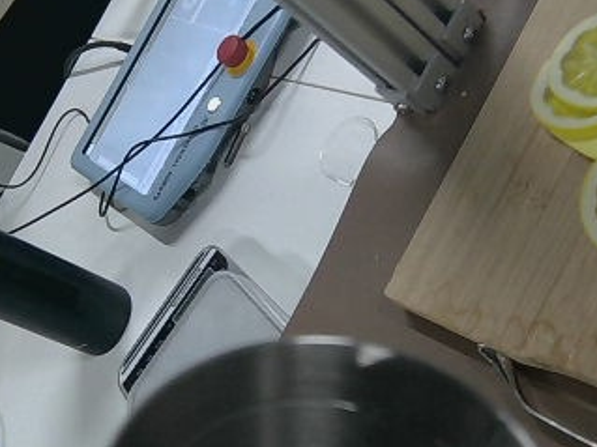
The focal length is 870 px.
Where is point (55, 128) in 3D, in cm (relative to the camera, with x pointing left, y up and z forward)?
(30.6, 12.0, 107.3)

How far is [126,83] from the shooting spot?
926 millimetres

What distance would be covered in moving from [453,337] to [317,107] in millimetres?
355

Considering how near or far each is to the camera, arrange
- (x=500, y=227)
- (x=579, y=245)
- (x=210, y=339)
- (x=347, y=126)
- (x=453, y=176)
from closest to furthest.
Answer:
(x=579, y=245) → (x=500, y=227) → (x=453, y=176) → (x=210, y=339) → (x=347, y=126)

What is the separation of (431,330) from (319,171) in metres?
0.29

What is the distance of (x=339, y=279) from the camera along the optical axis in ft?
1.61

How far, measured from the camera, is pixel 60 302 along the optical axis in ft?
2.45

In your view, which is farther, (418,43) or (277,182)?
(277,182)

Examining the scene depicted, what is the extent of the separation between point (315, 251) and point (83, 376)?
283 millimetres

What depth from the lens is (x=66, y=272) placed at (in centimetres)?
75.4

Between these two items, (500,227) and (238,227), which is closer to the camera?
(500,227)

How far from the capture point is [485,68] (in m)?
0.48

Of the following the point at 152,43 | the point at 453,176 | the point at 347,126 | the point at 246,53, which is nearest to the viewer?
the point at 453,176

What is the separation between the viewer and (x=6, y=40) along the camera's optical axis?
125.9 cm

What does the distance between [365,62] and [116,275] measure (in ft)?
1.48

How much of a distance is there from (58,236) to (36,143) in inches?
7.90

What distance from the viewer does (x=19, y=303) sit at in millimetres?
724

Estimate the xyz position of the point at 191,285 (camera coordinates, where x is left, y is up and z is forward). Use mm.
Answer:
(88, -51, 711)

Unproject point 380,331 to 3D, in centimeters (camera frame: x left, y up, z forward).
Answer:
(-4.2, -5.6, 45.9)

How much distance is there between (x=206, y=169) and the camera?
79.4 centimetres

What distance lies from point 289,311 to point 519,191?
0.28 m

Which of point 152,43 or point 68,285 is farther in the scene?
point 152,43

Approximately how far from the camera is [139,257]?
0.83 metres
